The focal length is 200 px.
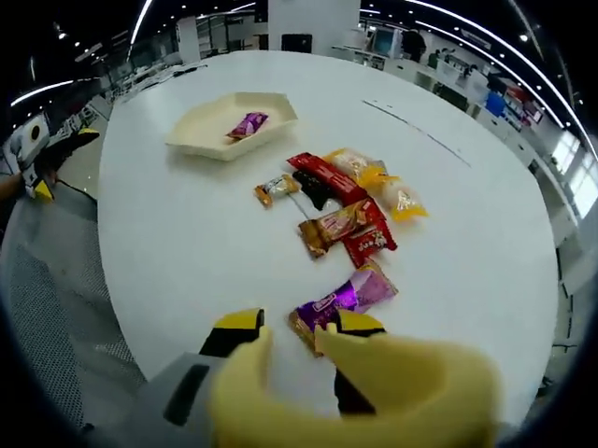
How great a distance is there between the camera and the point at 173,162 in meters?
0.244

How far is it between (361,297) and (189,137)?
333 mm

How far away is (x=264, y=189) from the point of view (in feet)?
0.663

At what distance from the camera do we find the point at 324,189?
0.203 metres

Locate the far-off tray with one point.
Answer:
(201, 140)

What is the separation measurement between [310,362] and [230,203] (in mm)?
170

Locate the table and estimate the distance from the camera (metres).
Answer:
[177,252], 0.168 metres

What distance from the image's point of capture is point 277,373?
117 mm

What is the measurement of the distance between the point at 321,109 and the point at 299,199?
0.240m

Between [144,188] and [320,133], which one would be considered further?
[320,133]

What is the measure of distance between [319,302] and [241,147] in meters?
0.194

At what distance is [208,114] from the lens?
0.308 meters

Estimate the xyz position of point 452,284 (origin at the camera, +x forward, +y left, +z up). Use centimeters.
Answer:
(15.2, -16.4, -6.2)

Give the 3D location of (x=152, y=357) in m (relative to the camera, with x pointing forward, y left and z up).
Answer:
(0.109, 0.130, -0.119)

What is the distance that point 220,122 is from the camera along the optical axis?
295 millimetres

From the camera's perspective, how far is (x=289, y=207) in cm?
19.9

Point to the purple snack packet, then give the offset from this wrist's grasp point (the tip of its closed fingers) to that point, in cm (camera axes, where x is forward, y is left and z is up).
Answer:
[344,296], offset (1.2, -2.5, 0.2)

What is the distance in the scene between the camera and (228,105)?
32.4cm

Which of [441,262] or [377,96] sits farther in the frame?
[377,96]

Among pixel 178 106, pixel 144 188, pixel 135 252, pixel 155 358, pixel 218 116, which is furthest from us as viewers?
pixel 178 106
